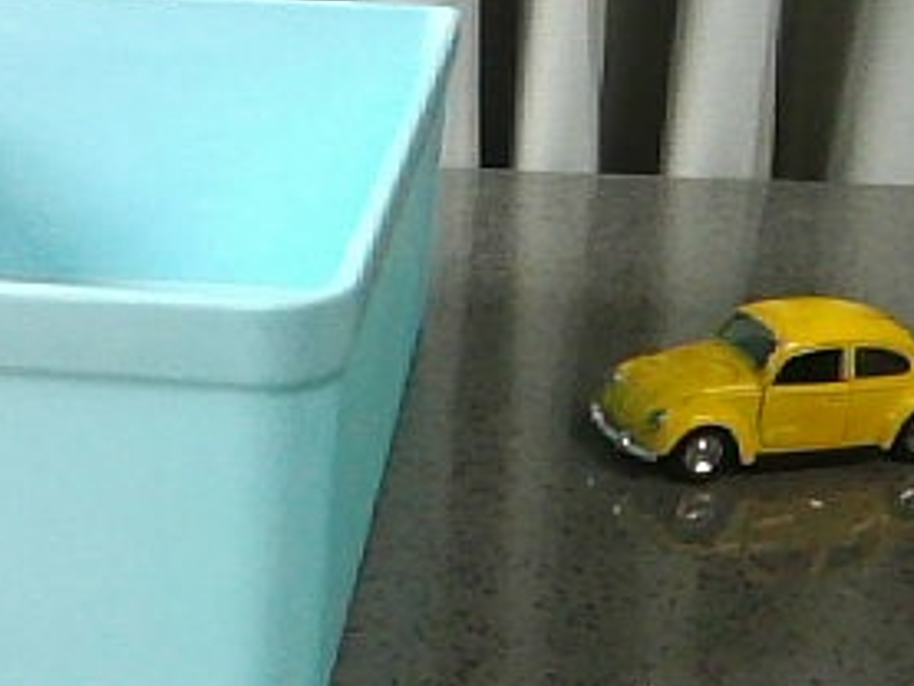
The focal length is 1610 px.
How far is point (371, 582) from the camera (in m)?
0.39
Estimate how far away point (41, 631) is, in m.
0.29
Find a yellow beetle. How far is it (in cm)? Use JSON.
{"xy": [800, 371], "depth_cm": 44.9}
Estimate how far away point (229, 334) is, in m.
0.26
